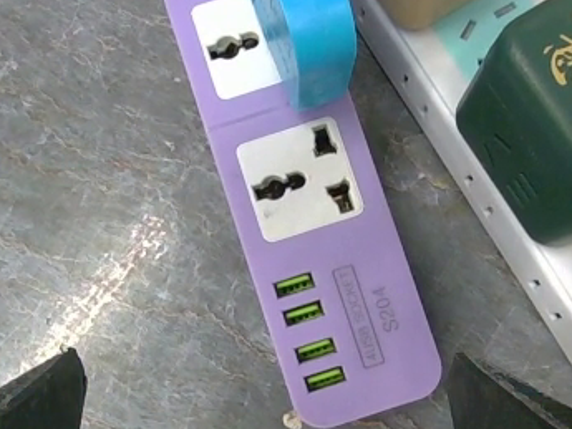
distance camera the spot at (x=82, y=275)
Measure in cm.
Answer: 23.9 cm
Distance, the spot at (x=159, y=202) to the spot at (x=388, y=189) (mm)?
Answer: 85 mm
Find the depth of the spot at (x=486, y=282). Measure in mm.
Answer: 235 mm
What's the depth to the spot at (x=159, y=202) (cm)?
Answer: 24.4 cm
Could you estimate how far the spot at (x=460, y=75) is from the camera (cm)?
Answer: 21.9 cm
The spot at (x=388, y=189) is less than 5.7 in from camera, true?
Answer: Nope
